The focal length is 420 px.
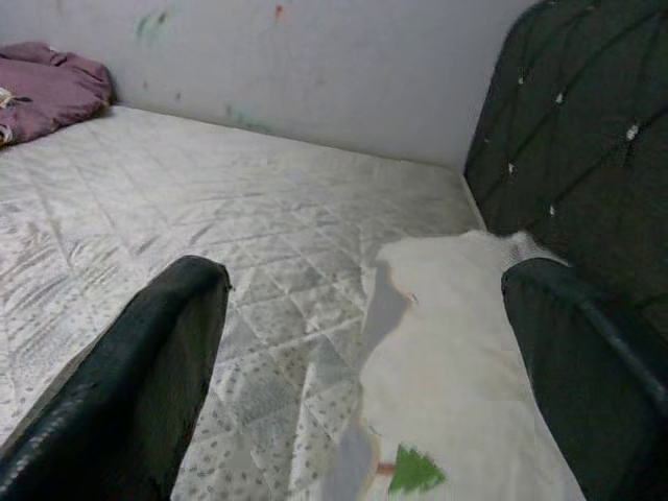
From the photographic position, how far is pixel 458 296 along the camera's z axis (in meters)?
0.511

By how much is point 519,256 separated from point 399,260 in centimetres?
16.9

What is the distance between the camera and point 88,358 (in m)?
0.061

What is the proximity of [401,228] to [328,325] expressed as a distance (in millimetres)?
403

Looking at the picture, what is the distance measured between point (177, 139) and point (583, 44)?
105.9 centimetres

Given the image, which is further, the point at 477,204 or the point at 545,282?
the point at 477,204

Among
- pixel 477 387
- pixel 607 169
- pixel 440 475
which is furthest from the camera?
pixel 607 169

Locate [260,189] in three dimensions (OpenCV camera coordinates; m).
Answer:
(-0.186, -0.140, 1.065)

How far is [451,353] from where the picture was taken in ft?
1.436

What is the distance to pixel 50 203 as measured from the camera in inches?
33.76

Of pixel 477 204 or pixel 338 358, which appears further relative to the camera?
pixel 477 204

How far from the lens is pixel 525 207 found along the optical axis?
0.861m

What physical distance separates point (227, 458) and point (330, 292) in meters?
0.341

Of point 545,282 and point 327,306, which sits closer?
point 545,282

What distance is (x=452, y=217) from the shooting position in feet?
3.564

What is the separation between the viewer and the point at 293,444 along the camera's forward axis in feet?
1.614

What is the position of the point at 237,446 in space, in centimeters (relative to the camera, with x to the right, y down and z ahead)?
(-10.8, 22.4, 47.3)

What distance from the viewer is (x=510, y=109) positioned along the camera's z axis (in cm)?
105.7

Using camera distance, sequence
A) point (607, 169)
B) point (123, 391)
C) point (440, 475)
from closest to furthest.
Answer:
point (123, 391), point (440, 475), point (607, 169)

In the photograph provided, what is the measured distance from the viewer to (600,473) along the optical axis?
0.071m

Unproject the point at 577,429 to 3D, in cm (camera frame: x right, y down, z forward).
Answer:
(4.4, 3.3, 7.6)

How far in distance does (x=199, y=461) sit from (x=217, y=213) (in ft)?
1.874

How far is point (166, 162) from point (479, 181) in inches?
33.63
